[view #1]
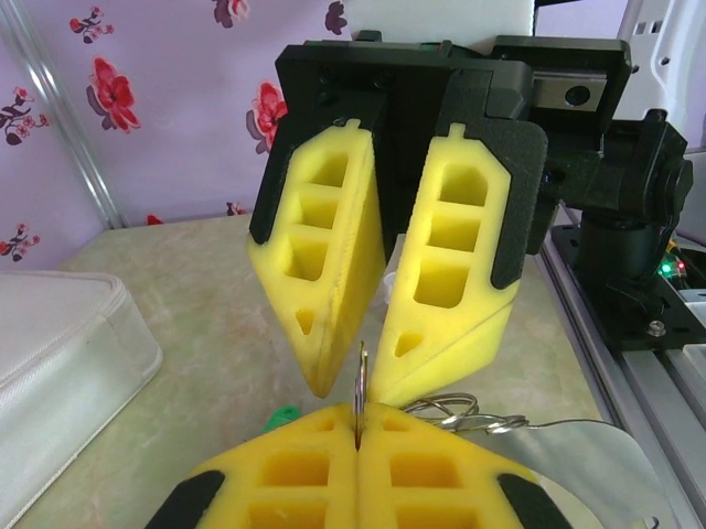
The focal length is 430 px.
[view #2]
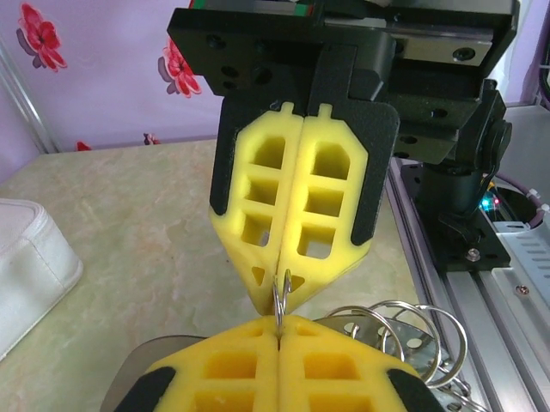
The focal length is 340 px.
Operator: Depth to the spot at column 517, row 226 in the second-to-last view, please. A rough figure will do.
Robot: About 0.09 meters
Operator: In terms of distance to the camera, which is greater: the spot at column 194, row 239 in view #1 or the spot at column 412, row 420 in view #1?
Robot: The spot at column 194, row 239 in view #1
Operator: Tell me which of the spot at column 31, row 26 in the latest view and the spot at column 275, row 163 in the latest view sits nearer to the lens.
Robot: The spot at column 275, row 163 in the latest view
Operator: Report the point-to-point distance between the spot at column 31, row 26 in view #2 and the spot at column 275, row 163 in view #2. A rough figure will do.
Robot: About 0.78 meters
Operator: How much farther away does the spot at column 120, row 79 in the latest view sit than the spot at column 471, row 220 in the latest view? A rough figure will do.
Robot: About 0.31 meters
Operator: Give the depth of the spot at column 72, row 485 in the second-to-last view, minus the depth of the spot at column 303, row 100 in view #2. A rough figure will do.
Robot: 0.22 meters
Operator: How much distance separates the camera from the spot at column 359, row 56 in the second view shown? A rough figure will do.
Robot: About 0.09 meters
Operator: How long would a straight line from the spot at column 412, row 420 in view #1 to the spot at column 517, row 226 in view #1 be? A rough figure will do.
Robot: About 0.05 meters
